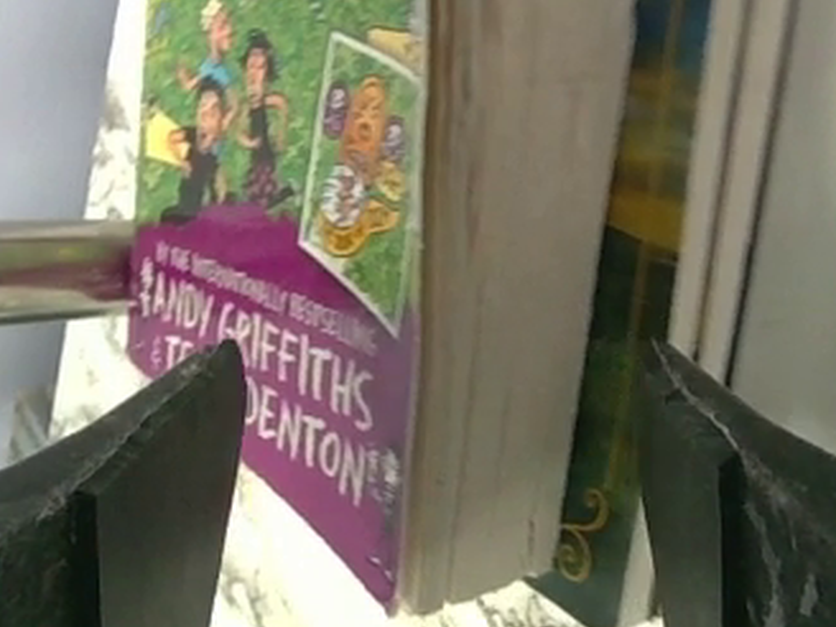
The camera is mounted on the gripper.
Tool tip moves 0.09 m along its heading. Still short of the purple book at pixel (281,156) afterwards?
(1) Yes
(2) No
(2) No
Estimate the left/right move needed to align the gripper with the purple book at pixel (281,156).
(1) 0.029 m to the left
(2) 0.029 m to the right
(1) 0.029 m to the left
